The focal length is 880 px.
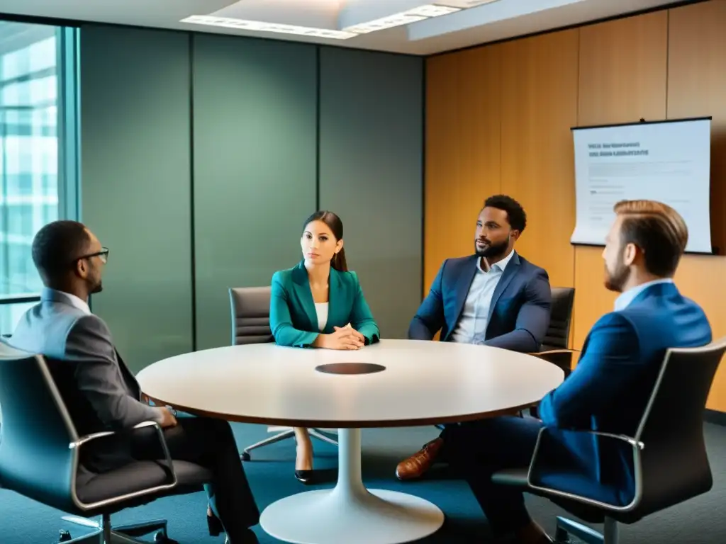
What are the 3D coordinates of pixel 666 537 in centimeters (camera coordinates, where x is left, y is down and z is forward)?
(-136, 119, 394)

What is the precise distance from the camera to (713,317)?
230 inches

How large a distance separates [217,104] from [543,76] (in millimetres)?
2584

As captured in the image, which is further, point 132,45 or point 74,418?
point 132,45

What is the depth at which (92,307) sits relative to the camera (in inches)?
256

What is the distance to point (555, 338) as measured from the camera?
4.93 meters

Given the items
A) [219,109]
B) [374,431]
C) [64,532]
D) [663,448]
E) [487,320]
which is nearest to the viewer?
[663,448]

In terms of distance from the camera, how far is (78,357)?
2920mm

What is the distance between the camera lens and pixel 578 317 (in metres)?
6.70

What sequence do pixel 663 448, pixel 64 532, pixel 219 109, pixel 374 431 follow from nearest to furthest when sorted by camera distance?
pixel 663 448 < pixel 64 532 < pixel 374 431 < pixel 219 109

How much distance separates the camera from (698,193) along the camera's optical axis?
5.68 meters

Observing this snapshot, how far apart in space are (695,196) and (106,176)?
13.6ft

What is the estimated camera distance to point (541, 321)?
183 inches

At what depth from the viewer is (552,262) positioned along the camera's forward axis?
6934mm

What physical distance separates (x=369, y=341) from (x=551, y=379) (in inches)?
45.6

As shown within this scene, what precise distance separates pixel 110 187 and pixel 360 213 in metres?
2.28

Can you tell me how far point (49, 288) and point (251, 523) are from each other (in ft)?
3.88

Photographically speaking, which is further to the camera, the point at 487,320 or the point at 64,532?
the point at 487,320

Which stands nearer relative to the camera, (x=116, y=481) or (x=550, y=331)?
(x=116, y=481)

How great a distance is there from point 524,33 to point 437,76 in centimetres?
117

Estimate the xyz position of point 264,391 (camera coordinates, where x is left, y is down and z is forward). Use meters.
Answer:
(0.37, 0.45, 3.31)

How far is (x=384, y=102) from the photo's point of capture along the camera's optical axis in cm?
793

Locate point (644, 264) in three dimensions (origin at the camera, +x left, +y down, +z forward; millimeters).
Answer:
(-953, -25, 2990)
